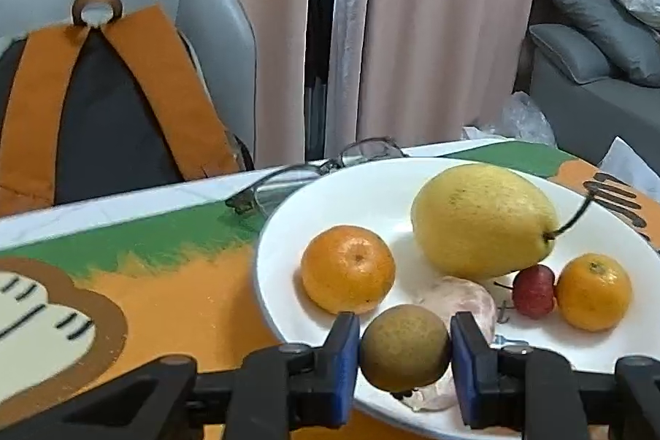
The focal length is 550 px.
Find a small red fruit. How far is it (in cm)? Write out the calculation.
Location: (534, 291)
Endpoints: (533, 266), (533, 319)
Apparent size = 319 - 266 = 53 px
Real size ~ 2.6 cm
Distance from the camera = focal length * real size / apparent size = 550 * 2.6 / 53 = 27.0 cm
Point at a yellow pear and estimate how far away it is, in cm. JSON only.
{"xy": [483, 220], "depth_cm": 25.3}
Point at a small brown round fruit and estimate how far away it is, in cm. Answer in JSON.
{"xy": [404, 348], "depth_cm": 13.3}
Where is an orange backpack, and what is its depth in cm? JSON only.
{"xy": [78, 118], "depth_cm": 48.4}
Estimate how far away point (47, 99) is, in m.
0.47
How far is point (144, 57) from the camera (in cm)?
53.4
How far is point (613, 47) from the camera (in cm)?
183.2
